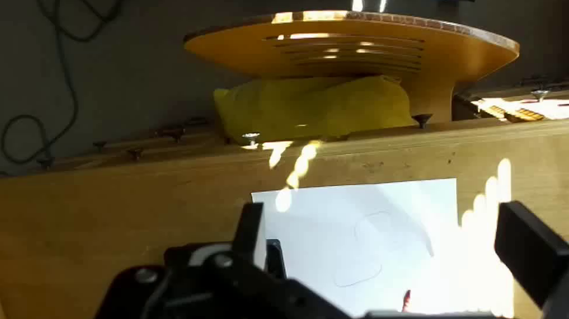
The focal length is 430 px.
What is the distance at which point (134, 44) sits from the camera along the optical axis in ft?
4.144

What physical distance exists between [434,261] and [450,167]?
13.7 centimetres

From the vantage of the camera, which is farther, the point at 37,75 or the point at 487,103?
the point at 37,75

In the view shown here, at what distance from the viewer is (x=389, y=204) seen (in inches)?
22.60

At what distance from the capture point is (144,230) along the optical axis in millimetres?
669

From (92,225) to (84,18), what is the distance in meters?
0.835

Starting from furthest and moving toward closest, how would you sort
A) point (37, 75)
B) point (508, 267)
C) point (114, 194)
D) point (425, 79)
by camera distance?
point (37, 75), point (425, 79), point (114, 194), point (508, 267)

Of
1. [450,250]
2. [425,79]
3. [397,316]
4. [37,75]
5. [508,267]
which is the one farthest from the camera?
[37,75]

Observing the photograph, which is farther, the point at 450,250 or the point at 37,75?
the point at 37,75

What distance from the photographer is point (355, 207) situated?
1.923ft

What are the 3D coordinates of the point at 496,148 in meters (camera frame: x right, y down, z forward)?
(0.263, -0.013, 0.524)

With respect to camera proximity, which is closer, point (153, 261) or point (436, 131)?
point (436, 131)

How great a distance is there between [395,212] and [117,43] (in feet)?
3.379

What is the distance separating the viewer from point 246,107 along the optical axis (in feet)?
2.755

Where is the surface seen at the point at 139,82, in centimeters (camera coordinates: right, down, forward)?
(-42.5, -22.7, 128.4)

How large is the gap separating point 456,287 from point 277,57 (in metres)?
0.421

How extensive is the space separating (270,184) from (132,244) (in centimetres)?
24.9

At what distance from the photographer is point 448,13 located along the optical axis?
41.95 inches

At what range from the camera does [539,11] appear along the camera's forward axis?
102.3 cm

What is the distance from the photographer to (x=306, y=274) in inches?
24.79

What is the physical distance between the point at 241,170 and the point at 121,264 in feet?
0.876

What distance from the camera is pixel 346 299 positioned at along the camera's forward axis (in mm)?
626

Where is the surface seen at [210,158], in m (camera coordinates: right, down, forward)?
(-0.104, -0.002, 0.610)
